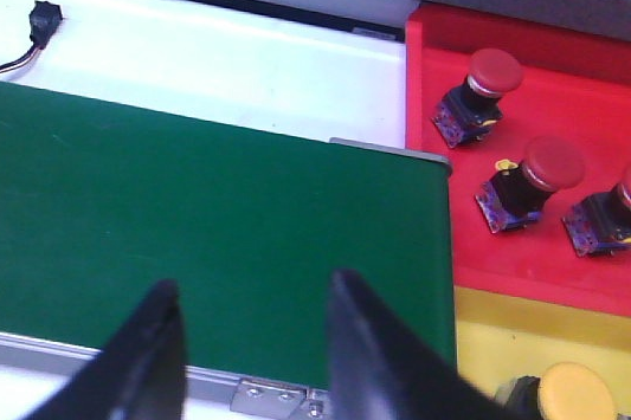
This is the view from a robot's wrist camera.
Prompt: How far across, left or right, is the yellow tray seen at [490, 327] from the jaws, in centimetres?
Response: right 15cm

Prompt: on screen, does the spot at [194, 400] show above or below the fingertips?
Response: below

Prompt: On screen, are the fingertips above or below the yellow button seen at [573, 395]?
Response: above

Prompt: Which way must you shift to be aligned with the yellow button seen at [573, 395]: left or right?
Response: right

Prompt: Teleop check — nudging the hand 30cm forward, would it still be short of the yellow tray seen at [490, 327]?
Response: no

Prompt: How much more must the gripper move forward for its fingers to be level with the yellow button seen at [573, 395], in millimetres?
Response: approx. 132mm

